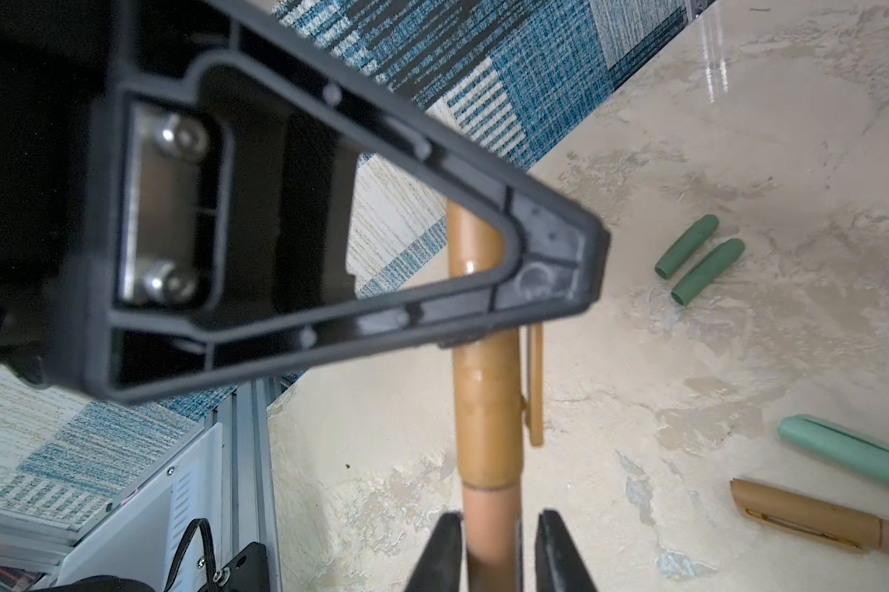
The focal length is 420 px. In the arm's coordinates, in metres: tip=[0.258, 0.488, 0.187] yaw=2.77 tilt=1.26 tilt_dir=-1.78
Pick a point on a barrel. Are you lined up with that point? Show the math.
Barrel: pixel (492, 553)
Spot straight below the gripper: (494, 541)
Offset right in the image ≈ 0.001 m
Offset up in the image ≈ -0.003 m
Image right, in the arm's axes = (cos(yaw), sin(yaw)) = (cos(2.77), sin(2.77)) = (-0.932, 0.363)
Image up, in the arm's axes = (-sin(yaw), cos(yaw)) = (-0.363, -0.932)
Move = offset right × image right + offset up × image up = 0.001 × (-0.932, 0.363) + (-0.003) × (-0.363, -0.932) = (0.000, 0.003) m
New position = tip + move = (0.258, 0.488) + (0.000, 0.003) = (0.258, 0.491) m
Length of the move = √(0.000² + 0.003²) = 0.003 m
Lined up (within 0.02 m)? 0.003 < 0.02, so yes
